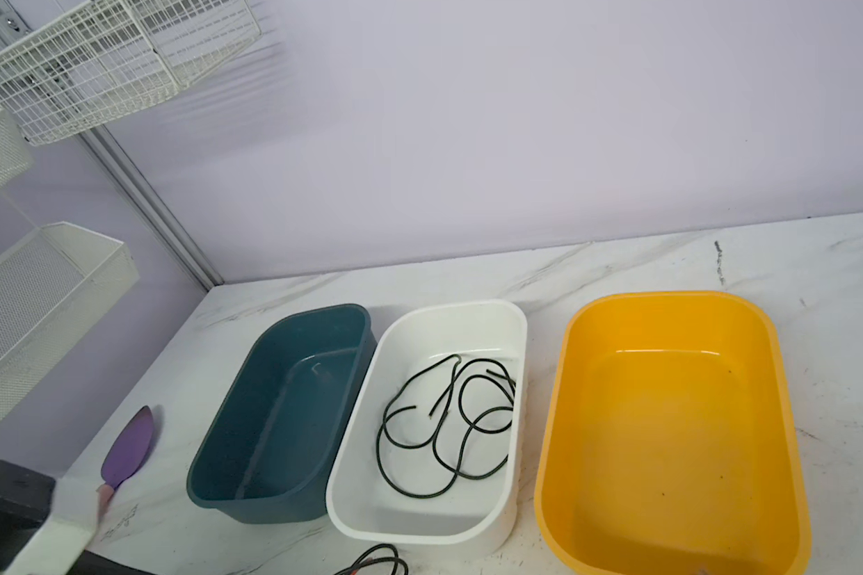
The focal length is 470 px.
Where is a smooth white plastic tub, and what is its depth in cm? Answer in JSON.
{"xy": [484, 336], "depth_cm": 51.9}
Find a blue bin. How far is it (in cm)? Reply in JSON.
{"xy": [265, 454], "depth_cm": 53.9}
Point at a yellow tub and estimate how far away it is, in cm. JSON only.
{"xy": [669, 471], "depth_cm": 38.0}
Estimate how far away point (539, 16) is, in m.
0.474
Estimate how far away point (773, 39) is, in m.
0.439
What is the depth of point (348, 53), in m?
0.550
